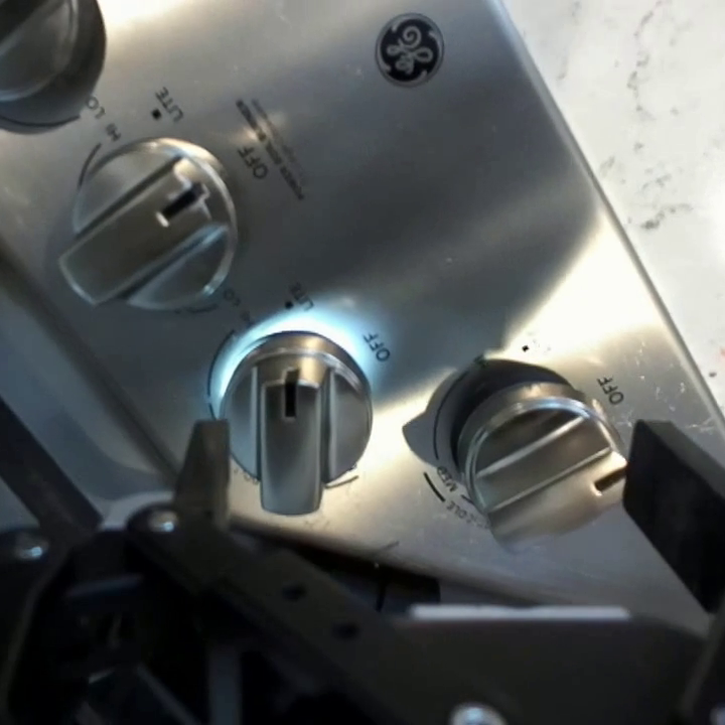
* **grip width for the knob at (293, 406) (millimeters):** 41
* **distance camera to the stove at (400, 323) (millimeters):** 212
